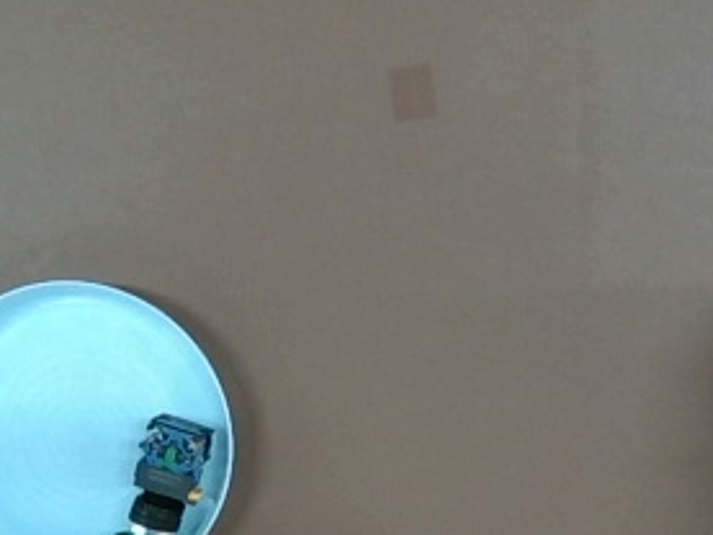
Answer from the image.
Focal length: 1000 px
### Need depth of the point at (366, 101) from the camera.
Roughly 56.7 centimetres.

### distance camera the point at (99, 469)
58.1 centimetres or so.

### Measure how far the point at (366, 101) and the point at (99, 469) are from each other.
I'd say 26.2 centimetres.

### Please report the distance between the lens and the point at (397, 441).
That's 56.7 centimetres.

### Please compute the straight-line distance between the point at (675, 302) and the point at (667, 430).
Looks like 7.3 centimetres.

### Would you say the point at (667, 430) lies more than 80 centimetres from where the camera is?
No.

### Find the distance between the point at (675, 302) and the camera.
I'd estimate 55.2 centimetres.

